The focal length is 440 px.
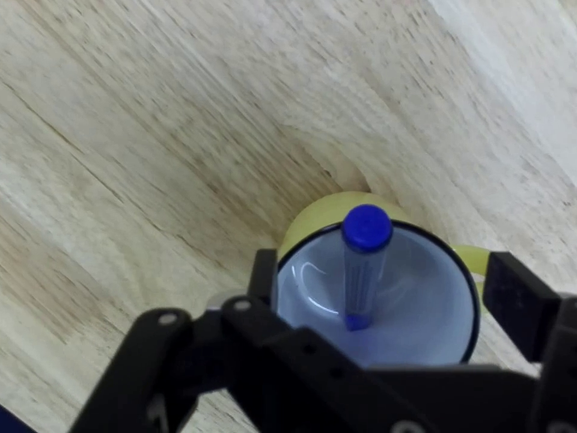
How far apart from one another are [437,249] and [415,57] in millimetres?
119

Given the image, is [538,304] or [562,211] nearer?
[538,304]

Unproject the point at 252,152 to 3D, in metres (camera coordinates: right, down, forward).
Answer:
(-0.021, -0.037, 0.259)

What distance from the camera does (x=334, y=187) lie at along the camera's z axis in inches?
10.37

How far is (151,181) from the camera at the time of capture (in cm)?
26.6

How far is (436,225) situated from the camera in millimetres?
266

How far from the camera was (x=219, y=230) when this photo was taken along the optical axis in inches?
10.72

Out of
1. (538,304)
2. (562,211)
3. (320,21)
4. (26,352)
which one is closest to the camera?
(538,304)

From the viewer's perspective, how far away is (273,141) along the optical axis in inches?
10.12

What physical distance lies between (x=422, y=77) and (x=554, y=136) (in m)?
0.09

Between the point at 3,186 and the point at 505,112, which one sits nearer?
the point at 505,112

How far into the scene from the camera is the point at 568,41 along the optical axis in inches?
9.33

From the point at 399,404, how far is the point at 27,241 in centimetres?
27.5

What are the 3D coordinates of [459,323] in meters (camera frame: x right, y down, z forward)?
(0.076, 0.048, 0.194)

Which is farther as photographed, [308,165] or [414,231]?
[308,165]

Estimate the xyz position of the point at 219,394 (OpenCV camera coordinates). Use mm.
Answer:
(-47, 123, 306)

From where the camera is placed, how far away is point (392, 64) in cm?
24.3

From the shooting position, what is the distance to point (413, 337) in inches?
8.94

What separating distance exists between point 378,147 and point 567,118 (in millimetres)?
108

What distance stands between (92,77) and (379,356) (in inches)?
8.67

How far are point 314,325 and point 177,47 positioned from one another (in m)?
0.17

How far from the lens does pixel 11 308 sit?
293 mm

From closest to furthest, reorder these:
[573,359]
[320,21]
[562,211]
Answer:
[573,359]
[320,21]
[562,211]
